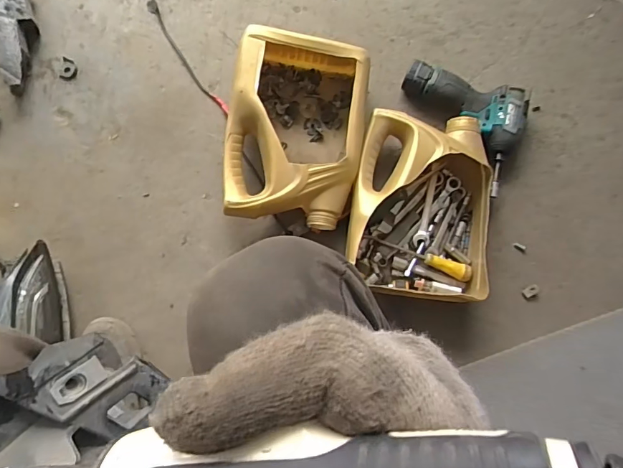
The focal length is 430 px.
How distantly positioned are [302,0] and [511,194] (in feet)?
1.673

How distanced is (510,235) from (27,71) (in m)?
0.875

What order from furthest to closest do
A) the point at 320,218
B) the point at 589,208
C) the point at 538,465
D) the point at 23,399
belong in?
the point at 589,208 > the point at 320,218 > the point at 23,399 > the point at 538,465

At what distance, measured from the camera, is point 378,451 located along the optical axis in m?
0.101

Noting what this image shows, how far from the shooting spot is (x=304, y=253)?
0.275 meters

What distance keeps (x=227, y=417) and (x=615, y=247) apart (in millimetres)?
806

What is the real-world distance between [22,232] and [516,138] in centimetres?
82.4

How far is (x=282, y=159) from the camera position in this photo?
640 mm

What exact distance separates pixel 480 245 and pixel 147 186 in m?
0.557

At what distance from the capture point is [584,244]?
0.724 m

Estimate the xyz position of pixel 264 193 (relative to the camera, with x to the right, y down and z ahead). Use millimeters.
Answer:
(-70, -61, 647)

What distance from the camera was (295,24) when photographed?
2.555 feet

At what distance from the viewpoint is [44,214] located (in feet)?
2.370

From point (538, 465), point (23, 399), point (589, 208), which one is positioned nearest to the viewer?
point (538, 465)

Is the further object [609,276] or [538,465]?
[609,276]

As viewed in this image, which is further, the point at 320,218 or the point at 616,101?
the point at 616,101

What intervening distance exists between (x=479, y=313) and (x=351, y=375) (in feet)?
2.275

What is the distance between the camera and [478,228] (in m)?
0.695

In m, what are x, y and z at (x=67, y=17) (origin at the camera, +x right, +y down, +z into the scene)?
(-0.437, -0.386, 0.773)

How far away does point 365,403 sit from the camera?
0.105m

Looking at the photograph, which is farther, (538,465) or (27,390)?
(27,390)

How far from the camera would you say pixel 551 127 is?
0.763 metres

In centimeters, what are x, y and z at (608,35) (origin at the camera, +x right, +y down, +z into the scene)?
(54.0, -36.1, 79.0)
